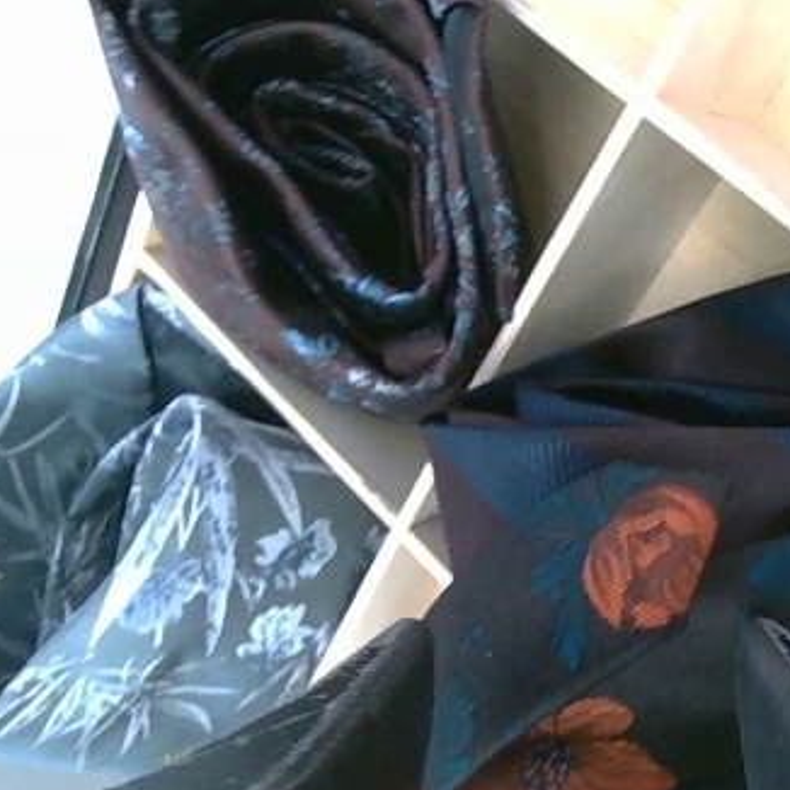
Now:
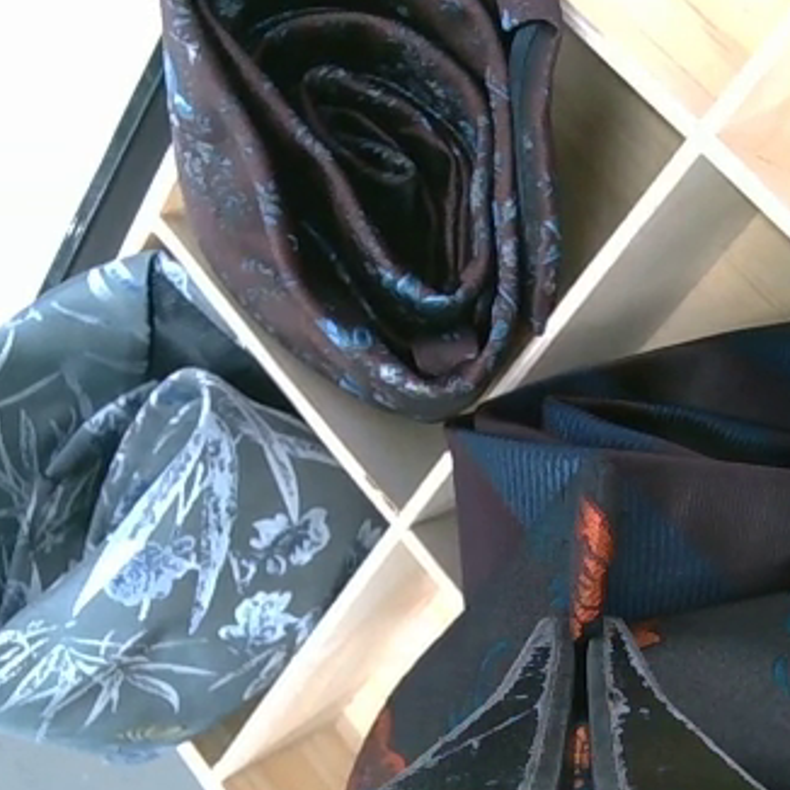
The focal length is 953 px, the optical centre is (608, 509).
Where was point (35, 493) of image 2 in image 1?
[60, 533]
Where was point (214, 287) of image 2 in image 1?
[201, 313]
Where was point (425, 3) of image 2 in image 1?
[360, 2]
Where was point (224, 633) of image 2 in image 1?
[242, 651]
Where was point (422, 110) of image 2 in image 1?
[378, 111]
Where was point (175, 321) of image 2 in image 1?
[171, 351]
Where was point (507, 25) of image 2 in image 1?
[437, 12]
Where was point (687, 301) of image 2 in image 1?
[663, 271]
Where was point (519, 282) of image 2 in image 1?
[480, 270]
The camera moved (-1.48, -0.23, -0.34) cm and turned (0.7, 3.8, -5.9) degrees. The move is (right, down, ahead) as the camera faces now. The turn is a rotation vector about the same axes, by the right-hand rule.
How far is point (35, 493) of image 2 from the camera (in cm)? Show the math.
In image 1: (60, 533)
Lens distortion: small
With the camera's turn undone = (60, 533) rotated by (-0.7, -3.8, 5.9) degrees = (-28, 484)
Shift in x = -28 - 35 = -63 px
Pixels from centre = -28 - 608 = -636 px
Depth = (focal length * move right - pixels from centre * move ahead) / shift = (953 * (-1.48) - (-636) * (-0.34)) / (-63) = (-1410.44 - 216.24) / (-63) = -1626.68 / (-63) = 25.8 cm
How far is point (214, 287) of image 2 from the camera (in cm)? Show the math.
In image 1: (201, 313)
Lens distortion: small
With the camera's turn undone = (201, 313) rotated by (-0.7, -3.8, 5.9) degrees = (148, 274)
Shift in x = 148 - 214 = -66 px
Pixels from centre = 148 - 608 = -460 px
Depth = (focal length * move right - pixels from centre * move ahead) / shift = (953 * (-1.48) - (-460) * (-0.34)) / (-66) = (-1410.44 - 156.4) / (-66) = -1566.84 / (-66) = 23.7 cm
